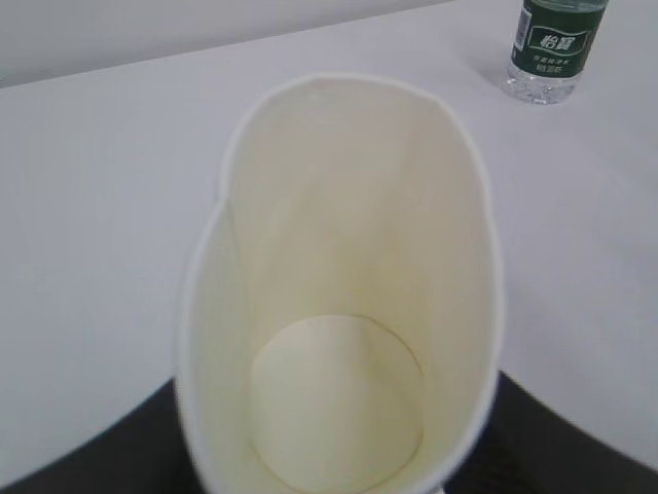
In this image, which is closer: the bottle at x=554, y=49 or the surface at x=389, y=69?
bottle at x=554, y=49
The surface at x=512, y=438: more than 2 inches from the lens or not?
yes
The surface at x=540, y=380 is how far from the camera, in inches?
10.1
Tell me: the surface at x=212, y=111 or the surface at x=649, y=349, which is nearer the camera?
surface at x=649, y=349
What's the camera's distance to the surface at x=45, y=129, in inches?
16.2
